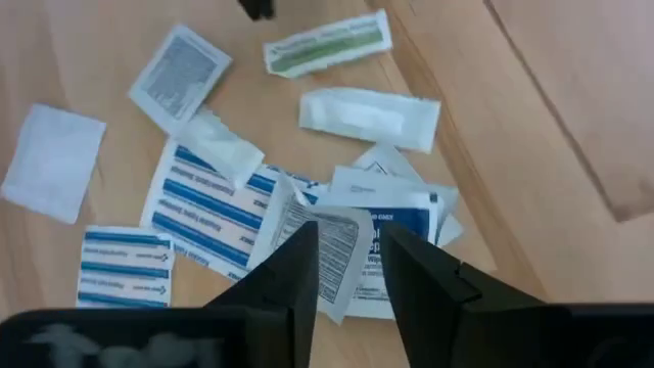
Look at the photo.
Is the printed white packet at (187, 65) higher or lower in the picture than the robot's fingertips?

higher

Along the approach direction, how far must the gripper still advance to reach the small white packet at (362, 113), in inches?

around 2.1 in

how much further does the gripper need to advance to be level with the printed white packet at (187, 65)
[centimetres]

around 8.9 cm

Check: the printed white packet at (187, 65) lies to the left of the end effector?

yes

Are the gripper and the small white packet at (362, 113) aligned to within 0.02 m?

no

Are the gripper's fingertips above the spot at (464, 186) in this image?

no

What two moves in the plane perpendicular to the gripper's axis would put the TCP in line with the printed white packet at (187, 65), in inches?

left 3.3 in and up 2.0 in

